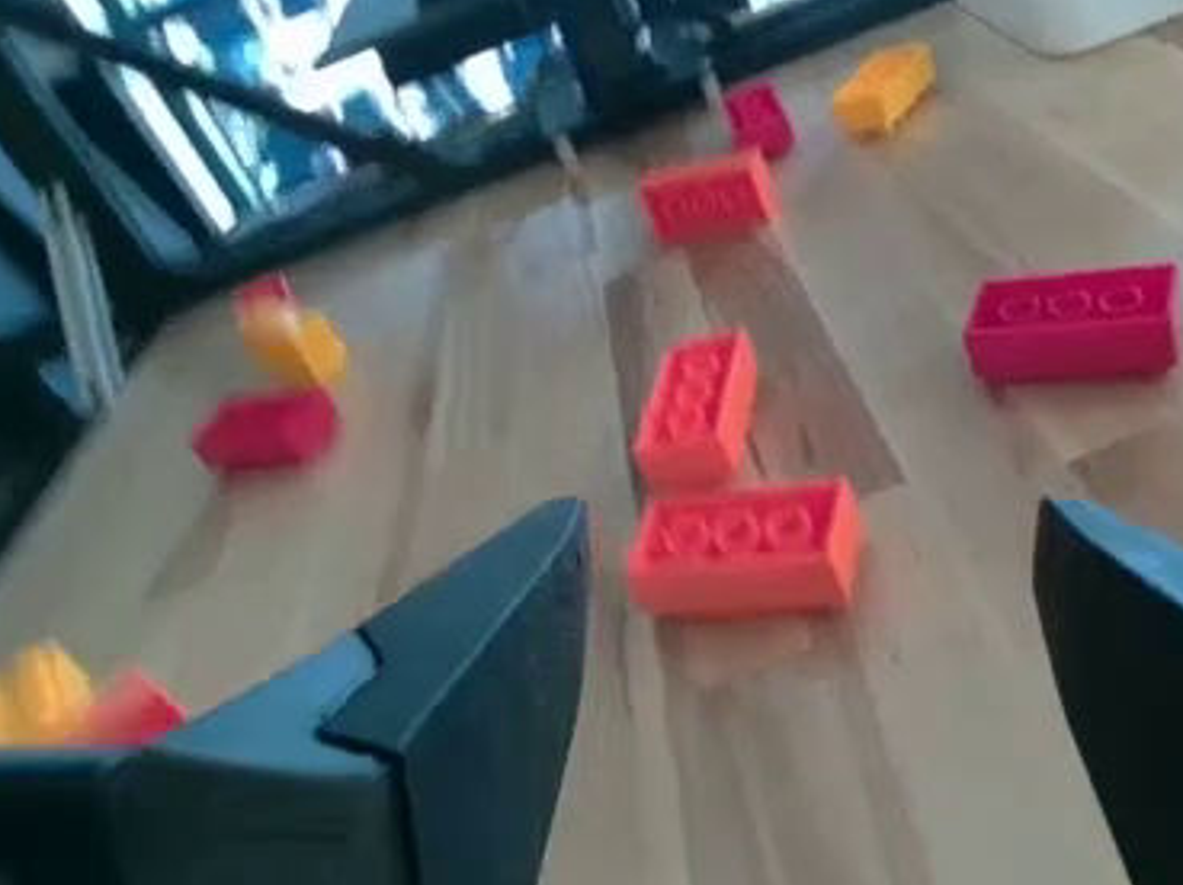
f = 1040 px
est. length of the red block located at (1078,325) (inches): 2.5
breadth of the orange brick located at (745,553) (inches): 1.5
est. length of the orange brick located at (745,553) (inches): 2.7
